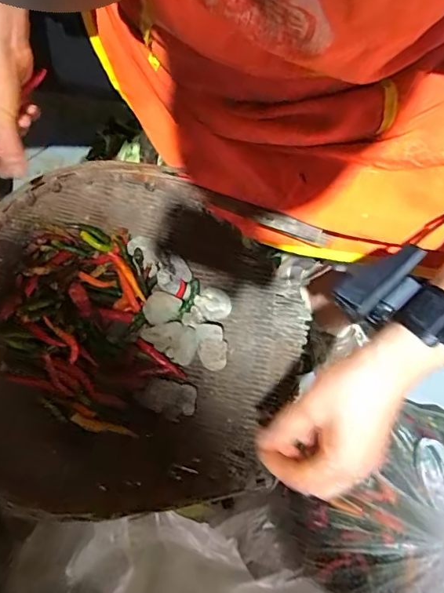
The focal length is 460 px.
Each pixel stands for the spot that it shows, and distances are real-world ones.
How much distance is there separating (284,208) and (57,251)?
0.236 meters

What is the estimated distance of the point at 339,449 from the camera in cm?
32.4

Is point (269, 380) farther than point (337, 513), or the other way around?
point (337, 513)

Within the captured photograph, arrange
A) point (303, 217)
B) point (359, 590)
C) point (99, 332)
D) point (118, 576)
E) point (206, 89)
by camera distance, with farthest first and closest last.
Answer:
point (359, 590), point (118, 576), point (99, 332), point (303, 217), point (206, 89)

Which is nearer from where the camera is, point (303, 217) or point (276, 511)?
point (303, 217)

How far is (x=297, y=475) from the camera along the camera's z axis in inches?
13.57

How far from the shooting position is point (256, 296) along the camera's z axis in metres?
0.489

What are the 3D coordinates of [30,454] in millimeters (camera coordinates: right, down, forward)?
(-182, 148, 439)

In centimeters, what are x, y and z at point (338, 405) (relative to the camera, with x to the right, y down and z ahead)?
(7.7, 7.2, 32.5)

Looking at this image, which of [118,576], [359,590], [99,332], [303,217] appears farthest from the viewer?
[359,590]

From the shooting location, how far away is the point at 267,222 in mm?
452

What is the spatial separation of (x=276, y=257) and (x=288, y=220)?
0.332 metres

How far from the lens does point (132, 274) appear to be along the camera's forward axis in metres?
0.482

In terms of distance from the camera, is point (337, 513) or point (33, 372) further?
point (337, 513)

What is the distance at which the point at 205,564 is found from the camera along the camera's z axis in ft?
2.146

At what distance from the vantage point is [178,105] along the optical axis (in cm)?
40.6

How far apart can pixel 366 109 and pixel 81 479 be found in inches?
16.40

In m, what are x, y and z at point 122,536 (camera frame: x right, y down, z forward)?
(-0.120, 0.284, 0.570)

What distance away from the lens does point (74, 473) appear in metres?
0.447

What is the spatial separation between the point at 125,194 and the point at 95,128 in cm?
34.7

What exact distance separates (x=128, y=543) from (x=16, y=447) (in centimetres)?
22.4

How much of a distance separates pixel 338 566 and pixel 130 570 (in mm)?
285

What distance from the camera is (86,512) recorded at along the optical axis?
42.3 cm
